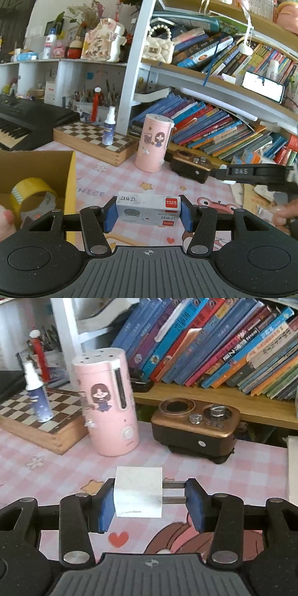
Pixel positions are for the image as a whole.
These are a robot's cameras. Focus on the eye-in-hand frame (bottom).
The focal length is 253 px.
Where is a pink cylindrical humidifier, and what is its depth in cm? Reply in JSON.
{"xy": [109, 405], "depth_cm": 36.7}
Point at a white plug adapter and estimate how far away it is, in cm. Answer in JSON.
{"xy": [138, 491], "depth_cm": 12.8}
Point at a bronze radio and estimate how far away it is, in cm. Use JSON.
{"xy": [194, 426], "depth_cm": 36.9}
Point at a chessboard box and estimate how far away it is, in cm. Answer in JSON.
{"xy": [58, 438], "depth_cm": 42.2}
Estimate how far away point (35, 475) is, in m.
0.394
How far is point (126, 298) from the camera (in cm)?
43.3
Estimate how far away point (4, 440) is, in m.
0.504
